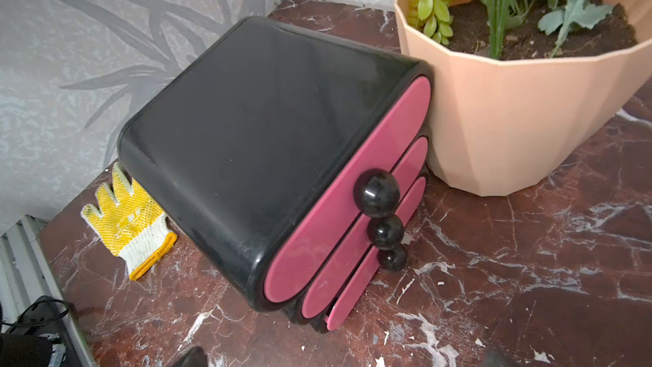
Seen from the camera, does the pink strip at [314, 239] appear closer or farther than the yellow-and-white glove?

Closer

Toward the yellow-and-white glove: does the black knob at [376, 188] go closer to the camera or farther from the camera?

Farther

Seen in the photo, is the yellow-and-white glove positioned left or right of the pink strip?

Left

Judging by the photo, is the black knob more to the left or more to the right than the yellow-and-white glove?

Right

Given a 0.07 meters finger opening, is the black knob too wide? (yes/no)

No

